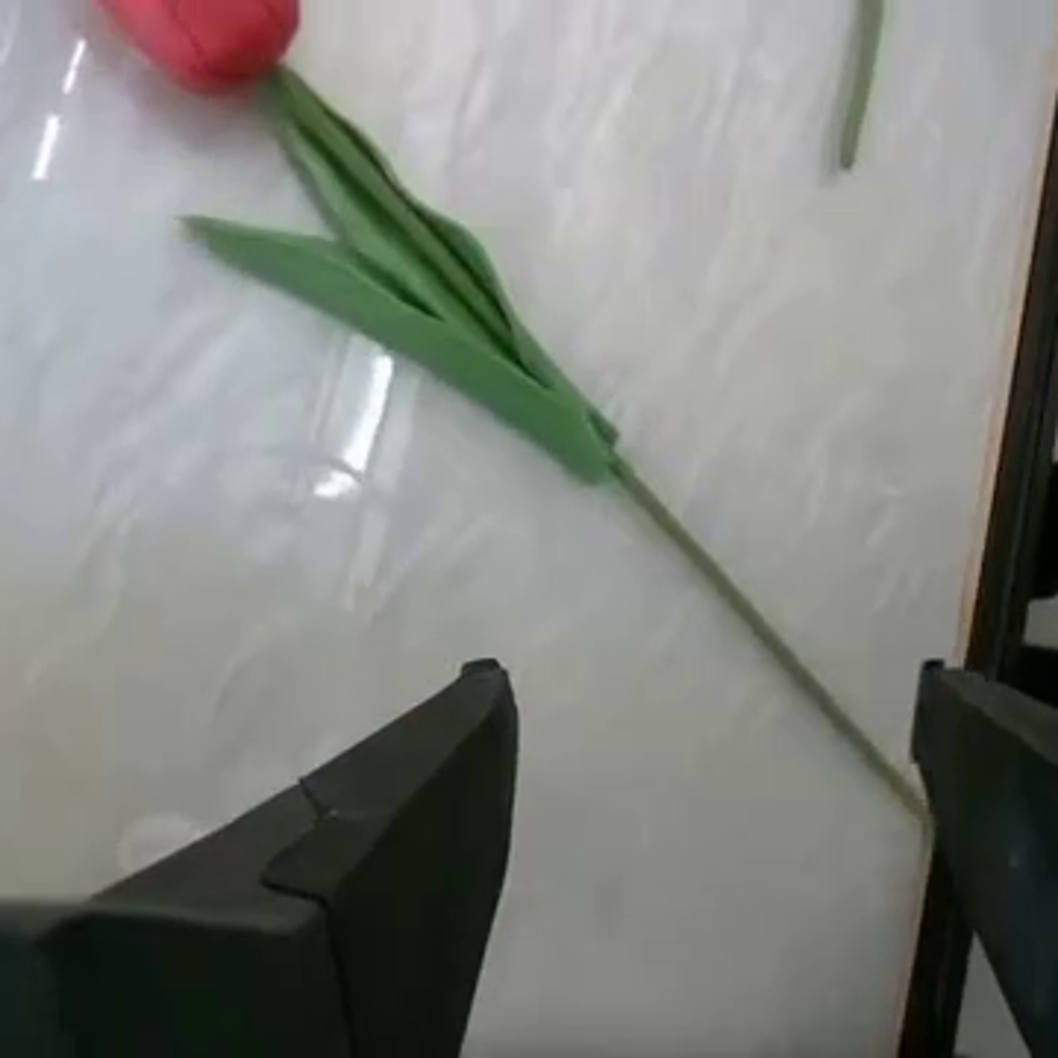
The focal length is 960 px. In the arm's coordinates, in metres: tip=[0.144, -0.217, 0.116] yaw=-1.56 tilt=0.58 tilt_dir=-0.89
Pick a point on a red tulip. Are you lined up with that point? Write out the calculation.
Red tulip: pixel (216, 42)
Going straight down, the gripper lands at: (441, 622)
Gap right in the image ≈ -0.049 m
Gap up in the image ≈ 0.115 m
Image right, in the arm's axes = (cos(yaw), sin(yaw)) = (cos(-1.56), sin(-1.56)) = (0.011, -1.000)
Image up, in the arm's axes = (-sin(yaw), cos(yaw)) = (1.000, 0.011)
Move = gap right × image right + gap up × image up = -0.049 × (0.011, -1.000) + 0.115 × (1.000, 0.011) = (0.114, 0.050) m
New position = tip + move = (0.144, -0.217) + (0.114, 0.050) = (0.258, -0.167) m
Distance to move = √(0.114² + 0.050²) = 0.124 m
Lined up (within 0.02 m)? 0.124 ≥ 0.02, so no
